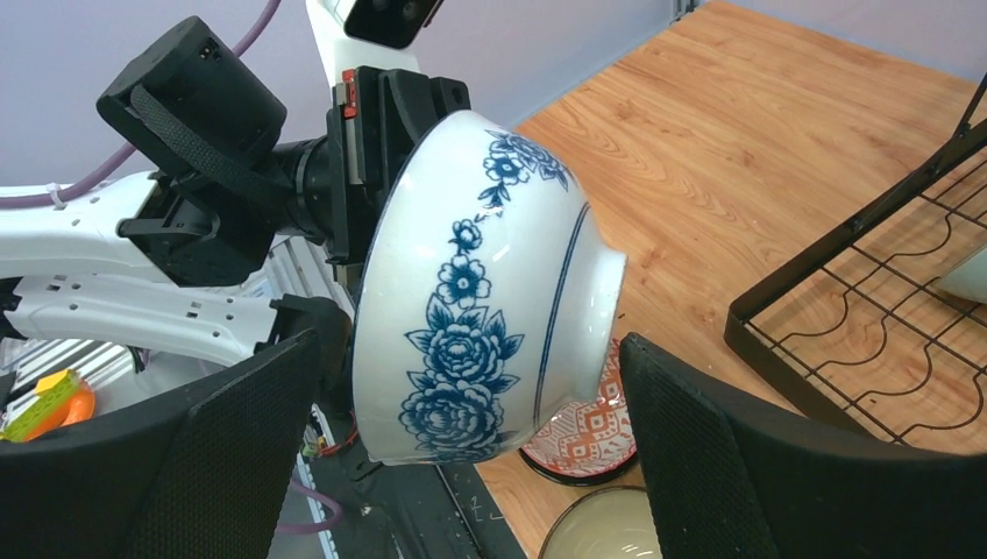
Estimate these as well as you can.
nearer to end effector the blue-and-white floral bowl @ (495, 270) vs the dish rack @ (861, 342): The blue-and-white floral bowl.
